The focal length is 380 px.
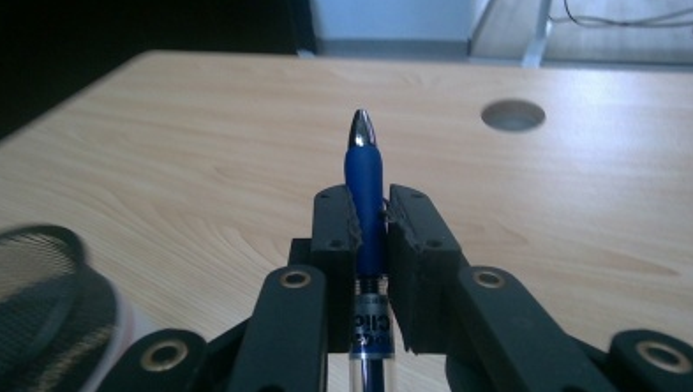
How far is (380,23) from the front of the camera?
69.87 inches

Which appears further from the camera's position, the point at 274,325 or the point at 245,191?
the point at 245,191

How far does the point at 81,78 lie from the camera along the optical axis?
1081mm

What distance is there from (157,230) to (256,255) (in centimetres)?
9.3

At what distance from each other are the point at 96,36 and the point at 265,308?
1348mm

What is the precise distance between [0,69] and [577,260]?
4.088 feet

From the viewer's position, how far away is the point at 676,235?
0.22m

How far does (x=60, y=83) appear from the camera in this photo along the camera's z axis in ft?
3.39

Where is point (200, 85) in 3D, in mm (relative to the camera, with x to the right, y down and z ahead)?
(-185, -139, 477)

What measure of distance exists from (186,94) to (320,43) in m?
1.65

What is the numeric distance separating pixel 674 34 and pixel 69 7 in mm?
2093

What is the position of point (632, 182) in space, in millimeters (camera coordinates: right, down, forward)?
(186, -9, 253)

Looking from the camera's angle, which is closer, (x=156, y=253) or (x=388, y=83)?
(x=156, y=253)

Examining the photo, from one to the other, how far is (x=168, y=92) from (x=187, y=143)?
0.460ft

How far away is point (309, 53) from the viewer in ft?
6.35

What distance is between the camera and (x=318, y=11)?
1861mm

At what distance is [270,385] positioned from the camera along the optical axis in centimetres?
4.7

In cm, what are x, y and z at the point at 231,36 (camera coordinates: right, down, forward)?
(-44.6, -62.1, 147.3)

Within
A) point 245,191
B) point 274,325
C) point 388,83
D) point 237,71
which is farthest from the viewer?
point 237,71

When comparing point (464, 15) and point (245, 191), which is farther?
point (464, 15)

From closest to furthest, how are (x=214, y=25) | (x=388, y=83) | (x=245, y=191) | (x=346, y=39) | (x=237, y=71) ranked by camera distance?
(x=245, y=191) → (x=388, y=83) → (x=237, y=71) → (x=214, y=25) → (x=346, y=39)

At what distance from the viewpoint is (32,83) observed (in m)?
0.97

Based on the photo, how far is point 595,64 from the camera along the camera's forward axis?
146.8 cm
